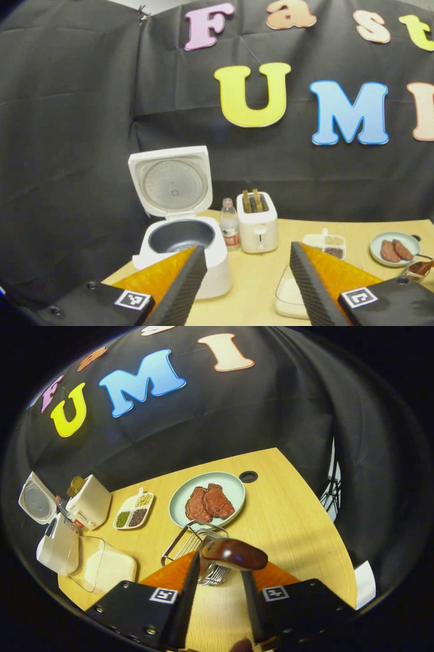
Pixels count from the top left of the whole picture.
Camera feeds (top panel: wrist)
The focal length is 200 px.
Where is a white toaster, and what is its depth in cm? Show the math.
Pixel: (257, 219)
Edge pixels: (239, 223), (277, 219)
Apparent size = √((277 - 239)² + (223 - 219)²) = 38 px
Actual size ≈ 12.7 cm
Distance from the camera = focal length · actual size / apparent size = 200 · 12.7 / 38 = 66.8 cm
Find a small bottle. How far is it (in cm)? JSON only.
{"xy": [229, 223], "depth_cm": 66.2}
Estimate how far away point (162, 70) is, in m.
0.973
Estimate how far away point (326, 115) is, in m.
0.816
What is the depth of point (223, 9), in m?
0.824
